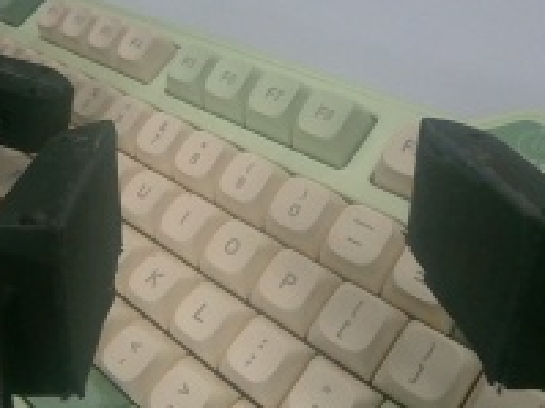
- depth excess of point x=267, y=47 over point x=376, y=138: 3.2 inches
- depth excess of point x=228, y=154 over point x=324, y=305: 1.2 inches
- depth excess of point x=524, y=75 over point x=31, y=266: 5.5 inches
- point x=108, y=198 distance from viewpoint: 3.5 inches
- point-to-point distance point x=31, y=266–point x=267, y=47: 7.8 inches
